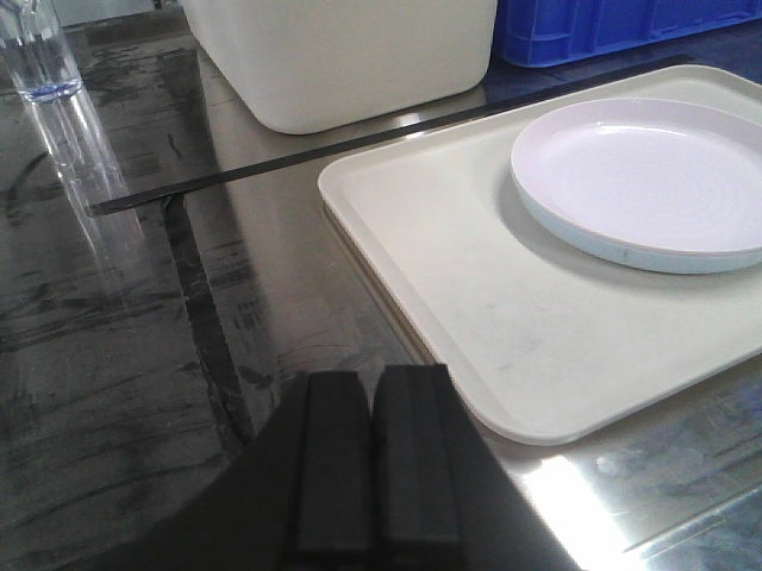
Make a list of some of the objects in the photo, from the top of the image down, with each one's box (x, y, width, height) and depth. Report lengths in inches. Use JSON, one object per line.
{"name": "white plastic bin", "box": [183, 0, 313, 134], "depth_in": 17.7}
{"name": "clear plastic bottle", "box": [0, 0, 82, 102], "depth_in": 22.2}
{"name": "white plastic tray", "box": [319, 65, 443, 380], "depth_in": 12.0}
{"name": "white round plate", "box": [511, 99, 251, 175], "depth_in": 15.7}

